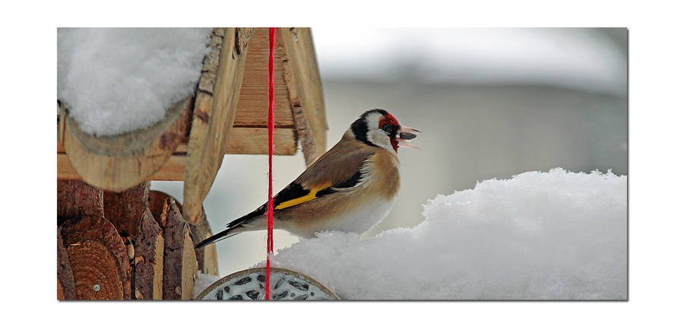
(1) Can you estimate how wide the wooden plank @ (212, 127) actually is?
Solution: ~0.7 in.
(2) Tell me the distance from the viewpoint to the red string @ (270, 164).
Solution: ~15.7 in.
(3) distance from camera to the wooden plank @ (212, 127)?
Solution: ~14.3 in.
